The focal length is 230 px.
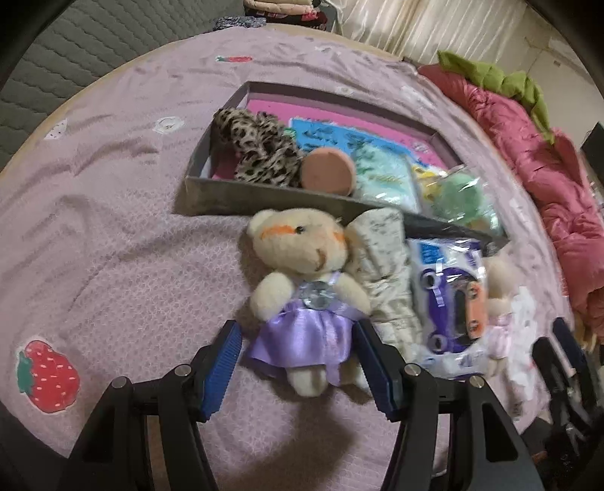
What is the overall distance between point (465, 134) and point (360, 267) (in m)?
0.566

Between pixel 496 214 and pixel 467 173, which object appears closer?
pixel 467 173

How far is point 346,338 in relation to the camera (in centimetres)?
10.0

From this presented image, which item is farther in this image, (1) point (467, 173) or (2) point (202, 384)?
(1) point (467, 173)

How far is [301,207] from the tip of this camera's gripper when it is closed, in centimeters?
6.9

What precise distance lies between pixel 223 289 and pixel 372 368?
90 millimetres

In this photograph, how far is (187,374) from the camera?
70mm

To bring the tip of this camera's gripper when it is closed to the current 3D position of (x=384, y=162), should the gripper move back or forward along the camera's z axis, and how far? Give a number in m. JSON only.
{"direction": "forward", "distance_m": 0.038}

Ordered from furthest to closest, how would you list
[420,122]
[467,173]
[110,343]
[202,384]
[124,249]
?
1. [420,122]
2. [467,173]
3. [124,249]
4. [110,343]
5. [202,384]

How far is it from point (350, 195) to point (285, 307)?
0.093 metres

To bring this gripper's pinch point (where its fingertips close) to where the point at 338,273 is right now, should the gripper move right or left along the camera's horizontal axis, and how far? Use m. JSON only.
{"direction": "right", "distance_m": 0.020}

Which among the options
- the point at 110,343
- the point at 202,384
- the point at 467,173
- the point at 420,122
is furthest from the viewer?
the point at 420,122

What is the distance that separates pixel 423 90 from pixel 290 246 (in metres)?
0.722

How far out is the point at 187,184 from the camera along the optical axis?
124 millimetres

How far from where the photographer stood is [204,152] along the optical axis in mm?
148

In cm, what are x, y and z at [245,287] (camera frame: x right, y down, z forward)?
(-3.1, 1.4, 13.2)

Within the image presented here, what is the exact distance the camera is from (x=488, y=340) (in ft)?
0.424

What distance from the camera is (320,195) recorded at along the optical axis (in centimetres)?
13.0

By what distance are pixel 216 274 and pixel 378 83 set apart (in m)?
0.533

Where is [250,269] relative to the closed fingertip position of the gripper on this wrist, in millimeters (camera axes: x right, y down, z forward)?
(-29, -31, 6)

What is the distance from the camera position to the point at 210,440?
0.295 feet

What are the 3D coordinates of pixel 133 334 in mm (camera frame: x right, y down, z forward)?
(-95, 40, 103)

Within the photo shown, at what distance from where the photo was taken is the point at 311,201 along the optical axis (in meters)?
0.133

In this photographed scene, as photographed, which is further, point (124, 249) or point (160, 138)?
point (160, 138)

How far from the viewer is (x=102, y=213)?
119mm

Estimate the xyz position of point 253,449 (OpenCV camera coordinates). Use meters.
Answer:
(-0.024, 0.099, 0.092)

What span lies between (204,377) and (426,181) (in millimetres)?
244
